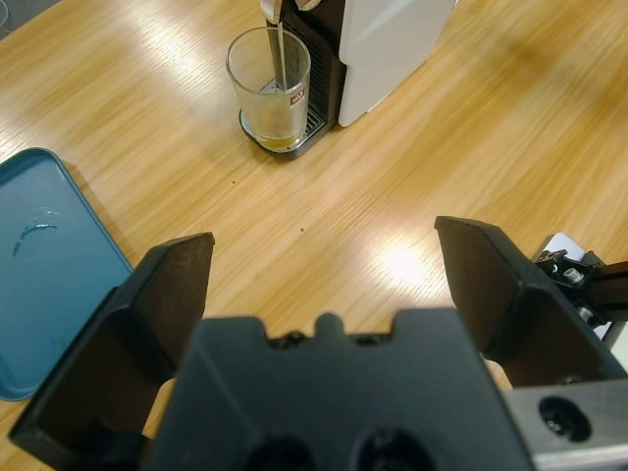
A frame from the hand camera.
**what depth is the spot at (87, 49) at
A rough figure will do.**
That's 36 centimetres.

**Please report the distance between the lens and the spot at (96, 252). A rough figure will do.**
Depth: 31 centimetres.

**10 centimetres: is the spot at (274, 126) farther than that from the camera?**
yes

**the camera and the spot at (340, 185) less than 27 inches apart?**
yes

